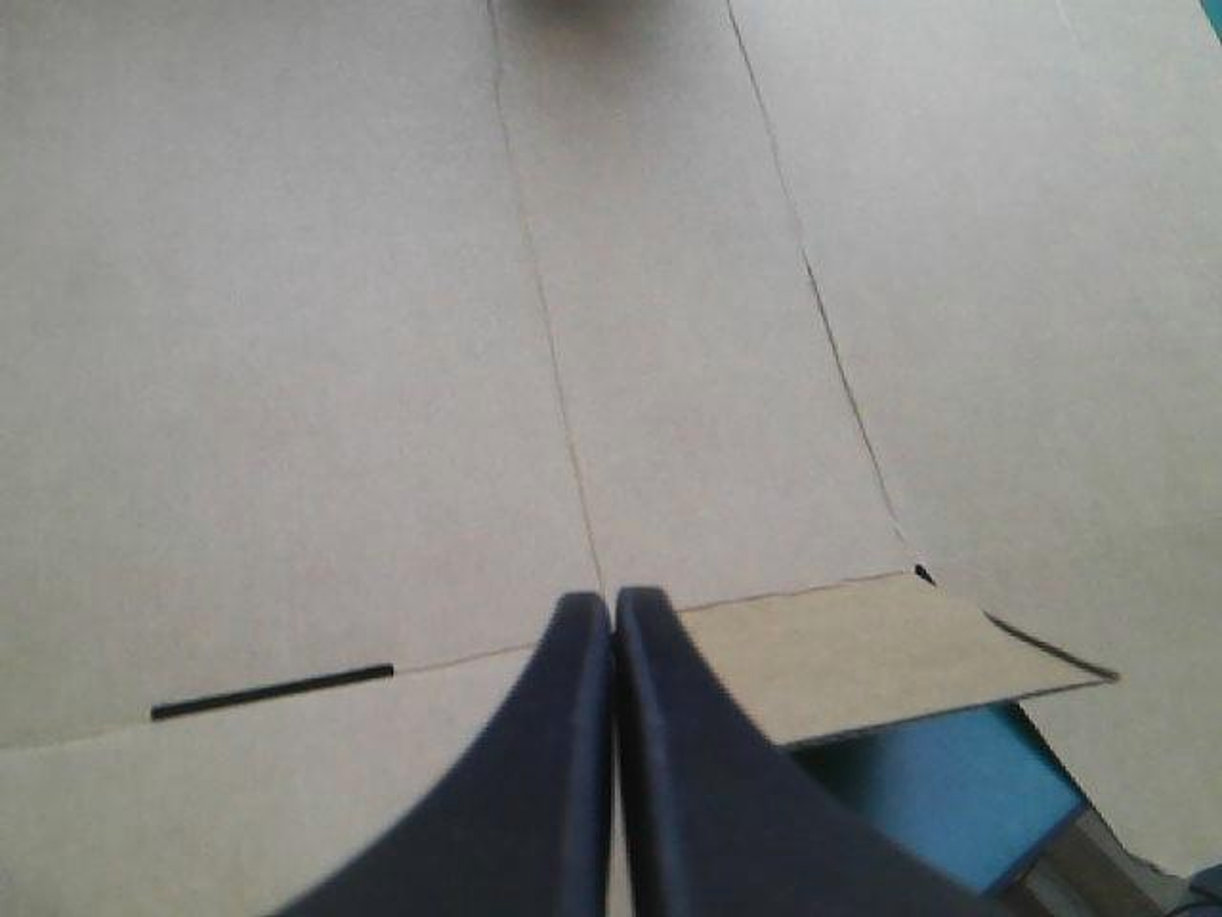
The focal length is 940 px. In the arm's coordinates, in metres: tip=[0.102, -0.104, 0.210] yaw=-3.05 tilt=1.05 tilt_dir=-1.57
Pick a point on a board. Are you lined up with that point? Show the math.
Board: pixel (382, 344)
Where the gripper would land if lowered straight down: (525, 909)
Offset right in the image ≈ -0.057 m
Offset up in the image ≈ 0.175 m
Image right, in the arm's axes = (cos(yaw), sin(yaw)) = (cos(-3.05), sin(-3.05)) = (-0.996, -0.091)
Image up, in the arm's axes = (-sin(yaw), cos(yaw)) = (0.091, -0.996)
Move = offset right × image right + offset up × image up = -0.057 × (-0.996, -0.091) + 0.175 × (0.091, -0.996) = (0.073, -0.169) m
Goal = tip + move = (0.102, -0.104) + (0.073, -0.169) = (0.175, -0.273) m
Distance to move = √(0.073² + (-0.169)²) = 0.184 m
Lined up (within 0.02 m)? 0.184 ≥ 0.02, so no
